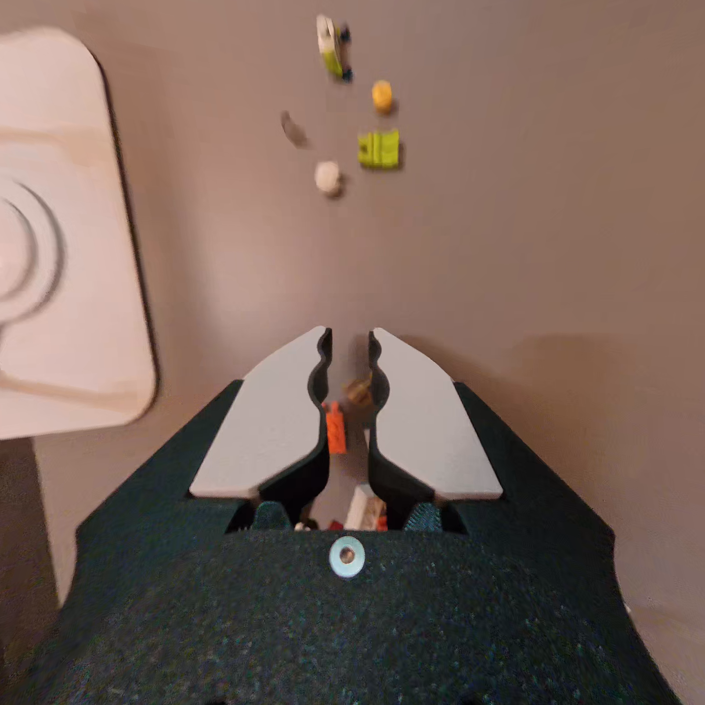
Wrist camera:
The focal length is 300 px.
Is the small grey visor at pixel (293, 127) at less than 22 centimetres from the camera?
a. Yes
b. No
a
Please tell me the depth of the white helmet at pixel (327, 177) as seen from the camera.
a. 15.4 centimetres
b. 30.5 centimetres
a
Say the depth of the spot at pixel (311, 310).
a. 17.1 centimetres
b. 25.7 centimetres
a
Can you see whether the spot at pixel (92, 318) or the spot at pixel (343, 692) is farther from the camera?
a. the spot at pixel (343, 692)
b. the spot at pixel (92, 318)
b
Estimate how far from the lens the white-and-lime torso at pixel (332, 49) is.
a. 32.2 centimetres
b. 70.7 centimetres
c. 155.2 centimetres
d. 14.7 centimetres
d
Is the camera more than 7.3 centimetres away from the spot at pixel (656, 119)?
a. No
b. Yes
b
From the camera's point of view, which is nearer: the spot at pixel (244, 118) or the spot at pixel (346, 556)?
a. the spot at pixel (346, 556)
b. the spot at pixel (244, 118)
a
